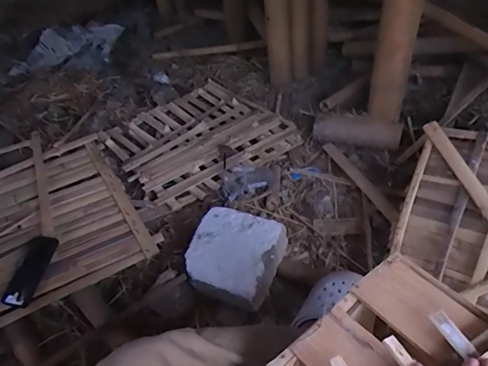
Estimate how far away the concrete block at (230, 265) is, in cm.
94.3
